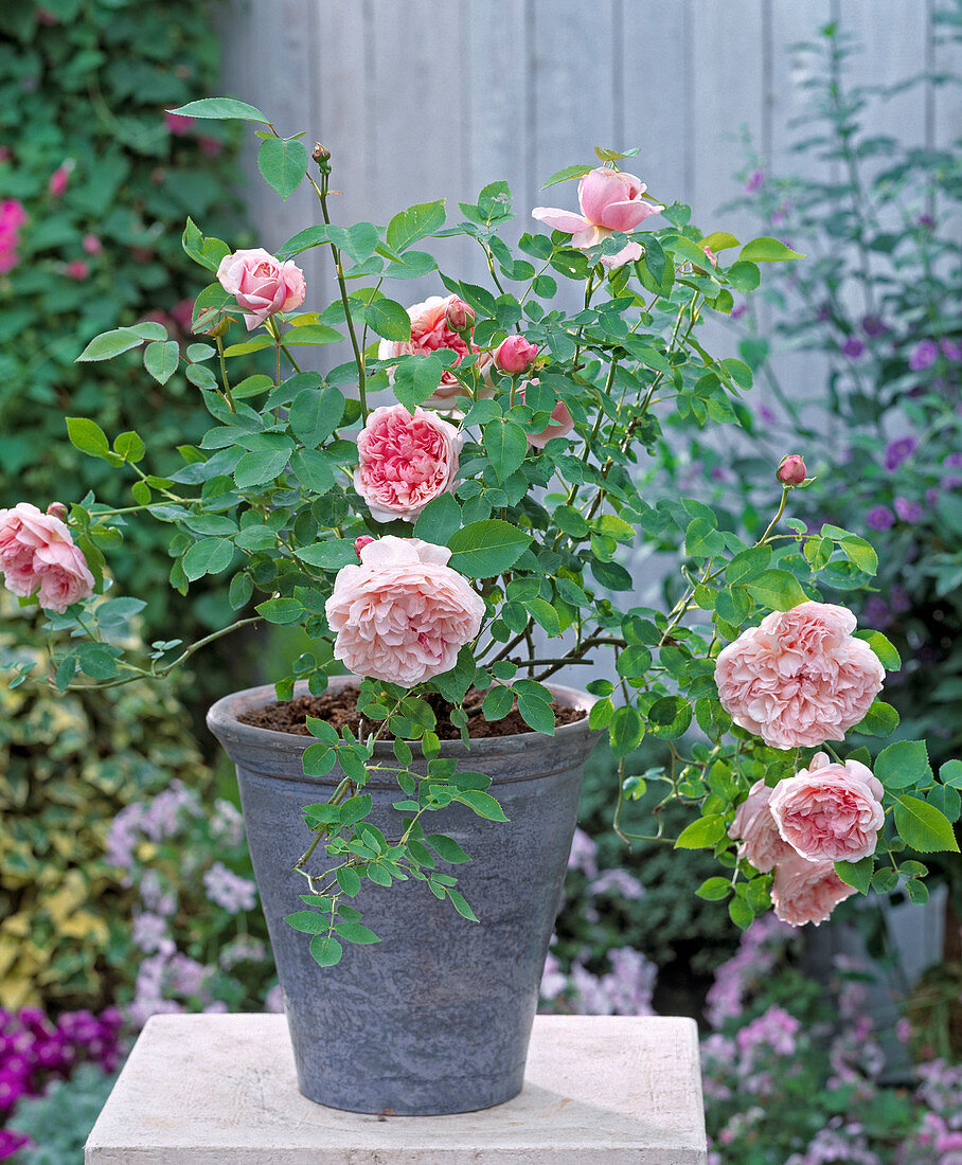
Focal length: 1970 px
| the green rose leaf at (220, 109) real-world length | 5.9 cm |
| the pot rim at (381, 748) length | 25.9 cm |
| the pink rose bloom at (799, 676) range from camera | 119.4 cm |
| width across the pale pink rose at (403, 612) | 8.6 cm |
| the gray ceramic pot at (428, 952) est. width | 24.6 cm |
